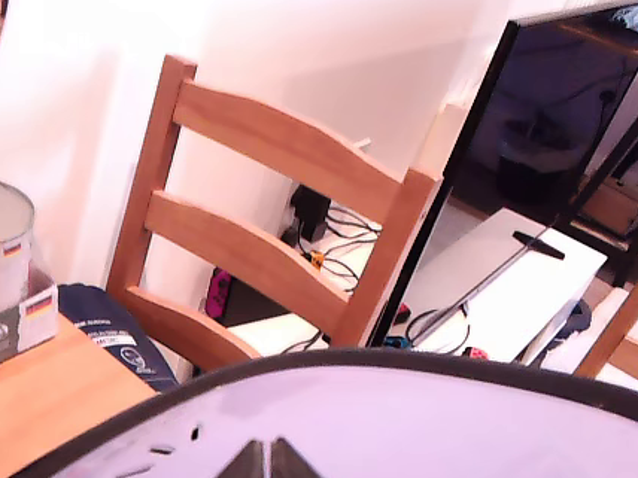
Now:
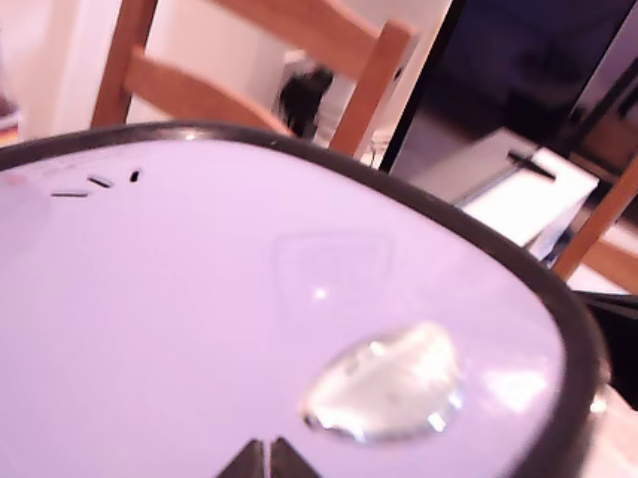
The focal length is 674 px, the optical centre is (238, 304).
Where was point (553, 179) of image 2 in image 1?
[563, 256]
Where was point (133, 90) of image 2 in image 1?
[154, 228]
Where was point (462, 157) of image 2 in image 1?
[471, 241]
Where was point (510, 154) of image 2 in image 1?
[516, 232]
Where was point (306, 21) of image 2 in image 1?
[326, 164]
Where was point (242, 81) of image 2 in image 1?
[253, 197]
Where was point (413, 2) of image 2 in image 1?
[410, 108]
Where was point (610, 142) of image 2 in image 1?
[608, 207]
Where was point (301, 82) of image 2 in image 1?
[310, 188]
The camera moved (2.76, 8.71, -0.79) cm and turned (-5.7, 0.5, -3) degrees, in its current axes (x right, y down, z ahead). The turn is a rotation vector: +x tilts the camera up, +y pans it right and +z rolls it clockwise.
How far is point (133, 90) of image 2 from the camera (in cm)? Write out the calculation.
Match in image 1: (154, 228)
Lens distortion: small
Without the rotation = (154, 228) rotated by (5.7, -0.5, 3) degrees = (153, 154)
Parallax in y = 154 - 90 = 64 px
Pixels from centre = 154 - 304 = -150 px
Depth = (focal length · move down - pixels from centre · move ahead) / parallax = (674 · 8.71 - (-150) · (-0.79)) / 64 = (5870.54 - 118.5) / 64 = 5752.04 / 64 = 89.9 cm
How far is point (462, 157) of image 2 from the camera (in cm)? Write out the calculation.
Match in image 1: (471, 241)
Lens distortion: small
Without the rotation = (471, 241) rotated by (5.7, -0.5, 3) degrees = (472, 185)
Parallax in y = 185 - 157 = 28 px
Pixels from centre = 185 - 304 = -119 px
Depth = (focal length · move down - pixels from centre · move ahead) / parallax = (674 · 8.71 - (-119) · (-0.79)) / 28 = (5870.54 - 94.01) / 28 = 5776.53 / 28 = 206.3 cm
